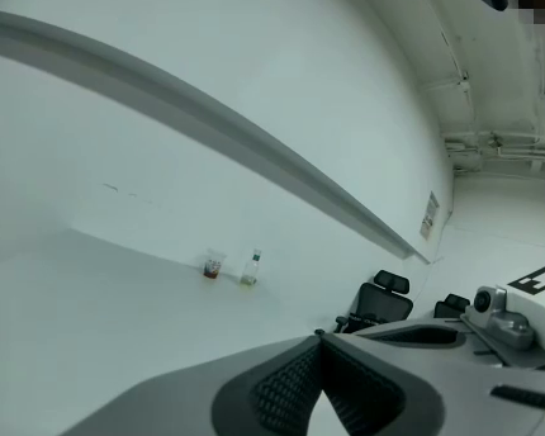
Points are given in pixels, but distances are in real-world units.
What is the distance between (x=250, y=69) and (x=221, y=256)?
0.89 meters

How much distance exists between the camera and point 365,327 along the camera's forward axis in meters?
1.25

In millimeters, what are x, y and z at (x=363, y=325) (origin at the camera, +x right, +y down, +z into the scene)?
(699, 867, 1268)

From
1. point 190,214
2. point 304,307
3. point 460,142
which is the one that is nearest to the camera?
point 190,214

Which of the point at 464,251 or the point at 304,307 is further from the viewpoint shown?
the point at 464,251

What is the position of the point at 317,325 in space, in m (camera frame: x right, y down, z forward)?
(0.339, 0.880, 1.388)

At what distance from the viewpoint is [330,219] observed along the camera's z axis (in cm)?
131.6

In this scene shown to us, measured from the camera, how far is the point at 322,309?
139.0cm

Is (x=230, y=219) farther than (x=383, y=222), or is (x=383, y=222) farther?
(x=383, y=222)

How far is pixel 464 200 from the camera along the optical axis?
6.722ft

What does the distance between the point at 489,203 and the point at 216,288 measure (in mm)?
3551

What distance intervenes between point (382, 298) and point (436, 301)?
54.12 inches

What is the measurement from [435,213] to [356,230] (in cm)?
154.3

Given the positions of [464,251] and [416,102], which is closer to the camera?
[416,102]

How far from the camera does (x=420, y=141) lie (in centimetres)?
157.5

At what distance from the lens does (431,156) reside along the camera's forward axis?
68.70 inches

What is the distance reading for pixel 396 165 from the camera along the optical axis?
4.604 feet

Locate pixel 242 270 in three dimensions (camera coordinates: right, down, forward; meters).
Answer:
(-0.174, 0.293, 1.075)

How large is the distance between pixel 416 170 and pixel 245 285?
1.91 m

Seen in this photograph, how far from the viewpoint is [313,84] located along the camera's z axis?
3.190ft

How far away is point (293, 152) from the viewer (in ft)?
3.25

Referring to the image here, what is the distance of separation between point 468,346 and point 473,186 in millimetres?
3598

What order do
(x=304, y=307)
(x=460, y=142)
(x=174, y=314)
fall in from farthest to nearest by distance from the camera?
(x=460, y=142) > (x=304, y=307) > (x=174, y=314)
